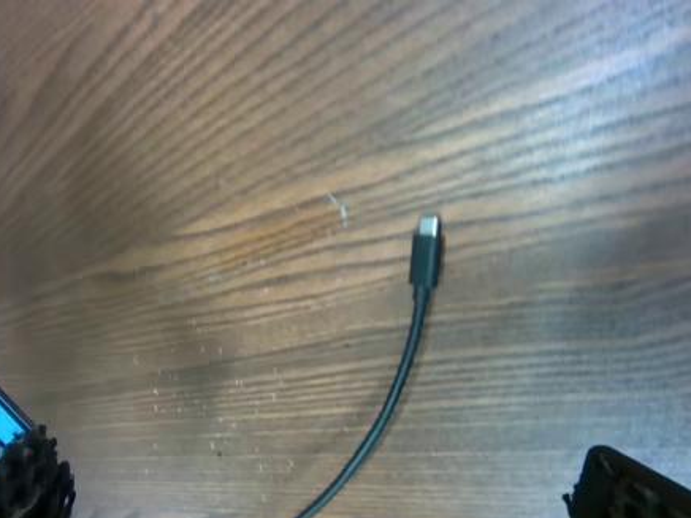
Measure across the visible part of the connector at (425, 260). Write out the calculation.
Actual size ≈ 2.7 cm
Edges: (422, 286), (431, 216)
Size in pixels = √((431 − 422)² + (286 − 216)²) = 71 px
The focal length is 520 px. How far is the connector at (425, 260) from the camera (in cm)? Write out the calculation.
Distance = focal length × actual size ÷ size in pixels = 520 × 2.7 ÷ 71 = 19.8 cm
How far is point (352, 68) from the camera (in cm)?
20.4
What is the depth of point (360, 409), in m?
0.24
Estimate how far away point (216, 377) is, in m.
0.28
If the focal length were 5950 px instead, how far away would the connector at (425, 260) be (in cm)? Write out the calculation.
Distance = focal length × actual size ÷ size in pixels = 5950 × 2.7 ÷ 71 = 226.3 cm
